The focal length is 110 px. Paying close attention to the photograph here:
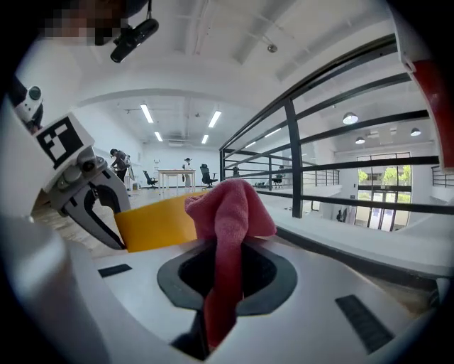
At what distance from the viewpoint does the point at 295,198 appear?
63.4 cm

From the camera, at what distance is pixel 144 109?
8.498 ft

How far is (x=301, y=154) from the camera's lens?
612mm

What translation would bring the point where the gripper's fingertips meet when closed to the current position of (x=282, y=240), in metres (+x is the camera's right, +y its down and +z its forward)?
(0.320, 0.289, 0.446)

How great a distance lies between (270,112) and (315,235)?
3.116ft

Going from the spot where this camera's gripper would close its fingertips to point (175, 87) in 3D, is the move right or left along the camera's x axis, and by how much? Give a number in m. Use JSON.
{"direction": "left", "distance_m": 1.039}

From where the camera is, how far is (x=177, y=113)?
371.2 centimetres

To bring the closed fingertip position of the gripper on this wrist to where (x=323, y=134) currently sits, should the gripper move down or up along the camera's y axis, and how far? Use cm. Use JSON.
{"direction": "up", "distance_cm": 31.5}

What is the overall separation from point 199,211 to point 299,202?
2.308ft

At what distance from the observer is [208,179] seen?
4.22 m

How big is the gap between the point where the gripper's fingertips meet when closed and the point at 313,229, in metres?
0.61

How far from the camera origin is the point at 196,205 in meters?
0.10

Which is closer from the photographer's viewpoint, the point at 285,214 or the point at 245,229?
the point at 245,229

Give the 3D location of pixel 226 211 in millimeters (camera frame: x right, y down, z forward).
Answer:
(-3, 26, 92)

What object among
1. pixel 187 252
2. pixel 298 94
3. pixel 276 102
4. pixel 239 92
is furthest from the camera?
pixel 239 92

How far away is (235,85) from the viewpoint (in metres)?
2.01

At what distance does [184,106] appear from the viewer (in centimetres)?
340.8

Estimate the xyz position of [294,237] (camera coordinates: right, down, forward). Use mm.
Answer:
(351, 300, 490)

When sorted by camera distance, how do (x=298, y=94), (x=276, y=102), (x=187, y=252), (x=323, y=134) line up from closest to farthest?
(x=187, y=252)
(x=323, y=134)
(x=298, y=94)
(x=276, y=102)

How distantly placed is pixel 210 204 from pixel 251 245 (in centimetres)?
5.0

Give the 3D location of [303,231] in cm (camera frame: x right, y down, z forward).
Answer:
(39.2, 26.3, 47.7)

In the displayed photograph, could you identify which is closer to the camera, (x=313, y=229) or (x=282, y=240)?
(x=313, y=229)

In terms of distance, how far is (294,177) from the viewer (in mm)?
644

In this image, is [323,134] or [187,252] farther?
[323,134]

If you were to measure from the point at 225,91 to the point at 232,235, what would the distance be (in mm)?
2759

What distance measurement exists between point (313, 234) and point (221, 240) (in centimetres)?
58.5

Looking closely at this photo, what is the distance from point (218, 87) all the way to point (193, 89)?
0.56 m
